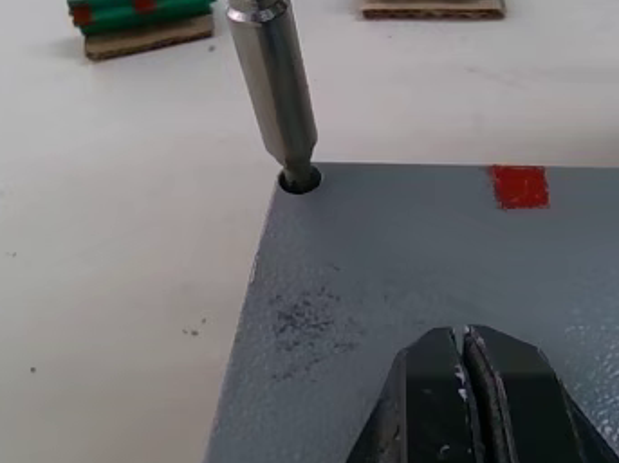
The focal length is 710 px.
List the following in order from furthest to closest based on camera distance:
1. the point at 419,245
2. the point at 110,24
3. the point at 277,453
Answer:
the point at 110,24
the point at 419,245
the point at 277,453

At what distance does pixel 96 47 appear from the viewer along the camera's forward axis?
0.838 feet

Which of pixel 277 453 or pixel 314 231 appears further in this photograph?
pixel 314 231

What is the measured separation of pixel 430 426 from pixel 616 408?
34 mm

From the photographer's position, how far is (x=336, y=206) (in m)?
0.126

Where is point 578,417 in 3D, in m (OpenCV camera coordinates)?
(0.030, 0.021, 0.075)

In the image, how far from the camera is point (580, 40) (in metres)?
0.238

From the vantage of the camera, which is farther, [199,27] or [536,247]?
[199,27]

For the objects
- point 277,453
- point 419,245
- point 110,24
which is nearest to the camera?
point 277,453

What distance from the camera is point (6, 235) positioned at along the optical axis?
8.20 inches

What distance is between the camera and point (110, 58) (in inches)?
10.15

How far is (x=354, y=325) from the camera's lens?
0.106 meters

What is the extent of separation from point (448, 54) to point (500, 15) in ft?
0.092

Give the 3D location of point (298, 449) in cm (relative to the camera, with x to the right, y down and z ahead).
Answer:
(-0.1, 2.9, 9.3)

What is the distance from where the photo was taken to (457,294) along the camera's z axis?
108 millimetres

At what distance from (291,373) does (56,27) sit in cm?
21.4

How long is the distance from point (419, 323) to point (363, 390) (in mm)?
14

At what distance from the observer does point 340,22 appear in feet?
0.845

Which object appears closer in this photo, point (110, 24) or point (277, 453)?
point (277, 453)

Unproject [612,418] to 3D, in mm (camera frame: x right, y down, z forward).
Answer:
(41, 25, 90)

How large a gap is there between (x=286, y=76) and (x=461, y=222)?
0.036 m

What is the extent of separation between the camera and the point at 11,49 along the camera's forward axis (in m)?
0.268

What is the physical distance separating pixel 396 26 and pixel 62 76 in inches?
4.50
